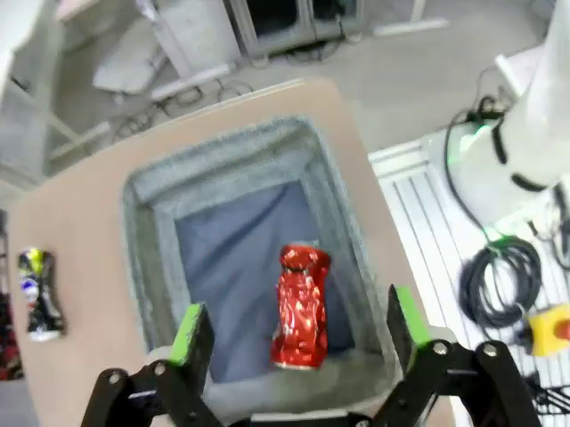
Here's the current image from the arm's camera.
Grasp planning: width of the red can located at (302, 307)?
1) 46 mm 2) 94 mm
1
From the image, estimate how long the red can located at (302, 307) really is.
1) 120 mm 2) 182 mm
1
Distance of the basket located at (143, 240) relative to the dark can located at (40, 293)?
1) 194 mm 2) 383 mm 3) 98 mm
1
